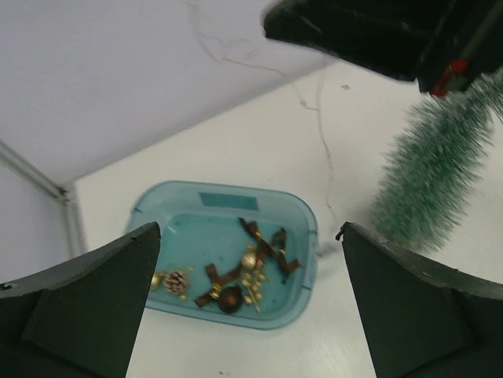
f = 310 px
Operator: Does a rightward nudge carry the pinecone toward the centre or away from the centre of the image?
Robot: toward the centre
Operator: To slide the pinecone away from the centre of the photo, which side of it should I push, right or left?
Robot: right
